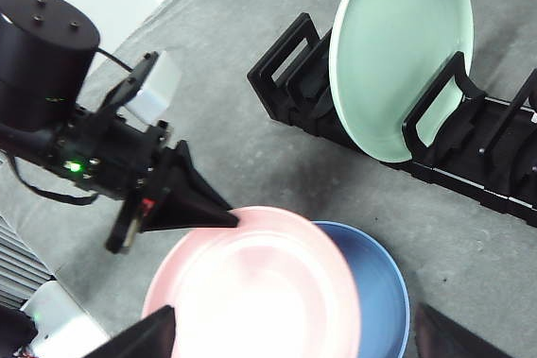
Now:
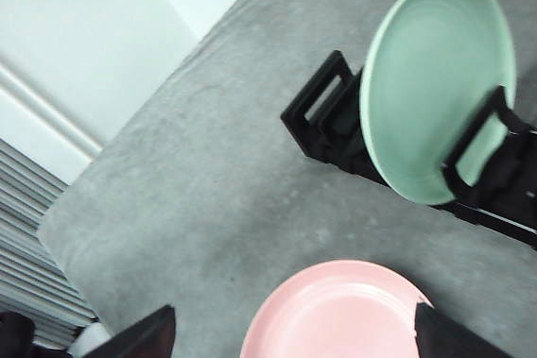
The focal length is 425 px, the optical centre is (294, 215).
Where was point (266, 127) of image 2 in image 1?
[231, 89]
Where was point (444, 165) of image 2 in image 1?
[405, 125]
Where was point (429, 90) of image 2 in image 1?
[393, 51]
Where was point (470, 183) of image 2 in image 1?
[427, 144]
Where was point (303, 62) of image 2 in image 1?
[269, 27]
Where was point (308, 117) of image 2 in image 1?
[275, 78]
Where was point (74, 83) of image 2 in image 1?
hidden
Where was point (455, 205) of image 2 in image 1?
[412, 164]
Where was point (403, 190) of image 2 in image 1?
[365, 147]
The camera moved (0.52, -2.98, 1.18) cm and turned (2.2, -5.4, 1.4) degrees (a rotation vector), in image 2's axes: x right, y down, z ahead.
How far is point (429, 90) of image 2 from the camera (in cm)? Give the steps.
Match in image 1: (393, 51)
Lens distortion: small
With the camera's turn undone = (393, 51) rotated by (-2.2, 5.4, -1.4) degrees = (431, 63)
Disparity in y = 63 - 90 = -27 px
Pixels from centre = 63 - 215 = -152 px
Depth = (focal length × move down - pixels from centre × move ahead) / disparity = (425 × (-2.98) - (-152) × 1.18) / (-27) = (-1266.5 - (-179.36)) / (-27) = -1087.14 / (-27) = 40.3 cm
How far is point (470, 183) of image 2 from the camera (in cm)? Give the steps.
Match in image 1: (427, 144)
Lens distortion: small
With the camera's turn undone = (427, 144) rotated by (-2.2, 5.4, -1.4) degrees = (470, 155)
Disparity in y = 155 - 183 = -28 px
Pixels from centre = 155 - 215 = -60 px
Depth = (focal length × move down - pixels from centre × move ahead) / disparity = (425 × (-2.98) - (-60) × 1.18) / (-28) = (-1266.5 - (-70.8)) / (-28) = -1195.7 / (-28) = 42.7 cm
